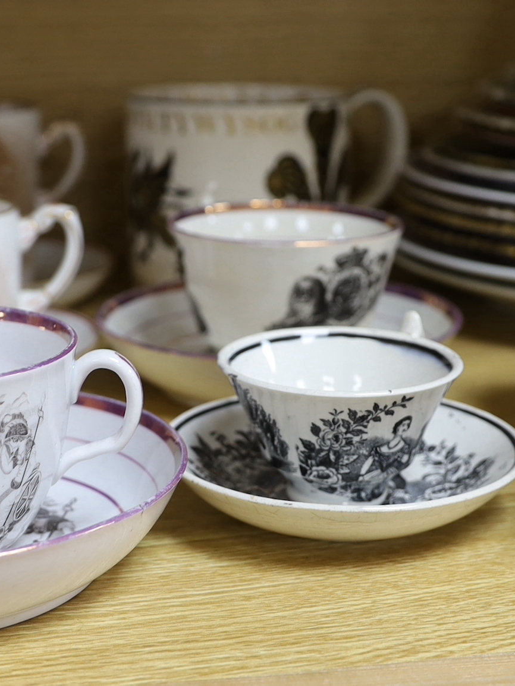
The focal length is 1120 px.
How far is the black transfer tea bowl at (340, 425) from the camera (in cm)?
53.6
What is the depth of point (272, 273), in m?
0.689
